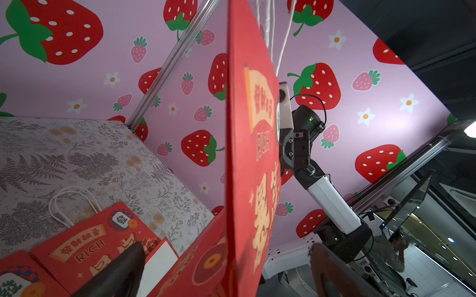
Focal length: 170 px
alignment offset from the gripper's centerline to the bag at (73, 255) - Left: 32.1 centimetres / down: 23.4 centimetres.
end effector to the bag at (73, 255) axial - 15.1 centimetres.
